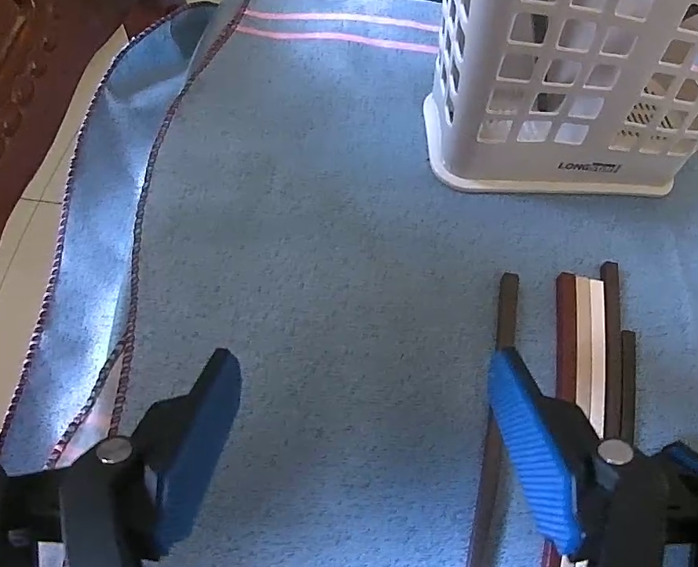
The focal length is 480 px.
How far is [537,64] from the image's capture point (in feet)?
0.48

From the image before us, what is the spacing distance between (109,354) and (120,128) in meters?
0.12

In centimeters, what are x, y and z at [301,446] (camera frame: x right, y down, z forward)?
(-1.6, 5.6, 15.8)

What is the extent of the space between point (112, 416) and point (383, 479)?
9.5 cm

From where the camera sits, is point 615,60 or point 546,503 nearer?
point 546,503

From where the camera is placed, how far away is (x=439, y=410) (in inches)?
6.52

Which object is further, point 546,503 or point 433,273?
point 433,273

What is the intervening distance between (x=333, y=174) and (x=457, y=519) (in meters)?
0.15

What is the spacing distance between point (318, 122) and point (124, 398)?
0.15 metres

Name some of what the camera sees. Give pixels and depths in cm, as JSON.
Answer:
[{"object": "white slotted utensil basket", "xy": [604, 42], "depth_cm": 13.4}, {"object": "blue cloth", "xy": [320, 242], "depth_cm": 19.2}, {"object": "single dark chopstick", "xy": [507, 313], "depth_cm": 18.2}]

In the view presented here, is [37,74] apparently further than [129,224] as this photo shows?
No

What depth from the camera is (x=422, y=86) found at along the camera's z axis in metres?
0.24

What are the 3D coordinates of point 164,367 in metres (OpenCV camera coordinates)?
(-0.065, 0.030, 0.160)

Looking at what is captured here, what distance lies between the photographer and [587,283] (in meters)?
0.19

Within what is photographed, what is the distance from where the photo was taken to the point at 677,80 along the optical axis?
0.14 metres

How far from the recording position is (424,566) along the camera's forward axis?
14.1cm

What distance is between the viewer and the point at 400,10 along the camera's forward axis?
0.798 feet

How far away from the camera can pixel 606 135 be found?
0.18 meters
